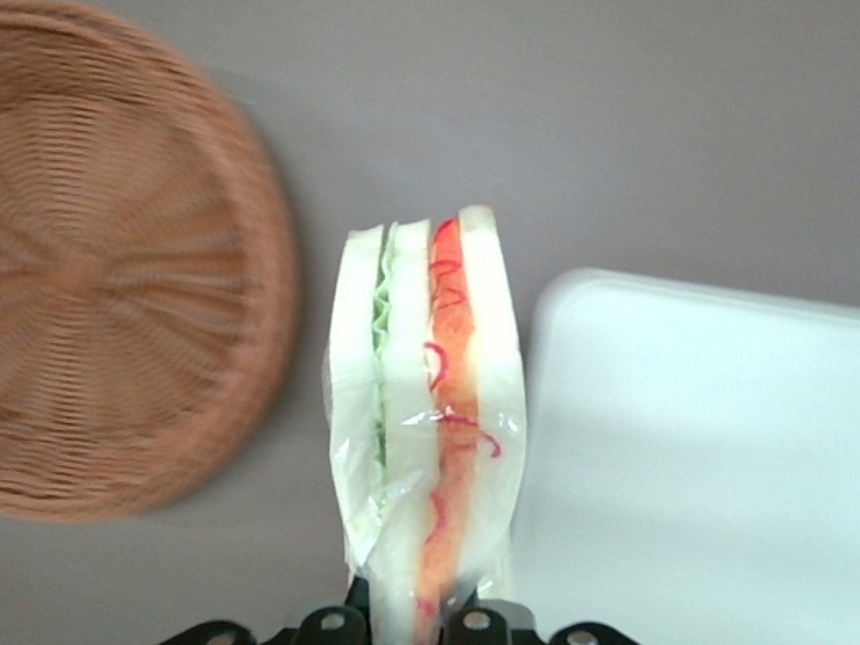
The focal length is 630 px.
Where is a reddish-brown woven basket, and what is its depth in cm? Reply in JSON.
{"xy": [124, 289], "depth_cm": 39.3}
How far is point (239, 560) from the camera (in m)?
0.431
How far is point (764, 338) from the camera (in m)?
0.402
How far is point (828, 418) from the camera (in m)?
0.406
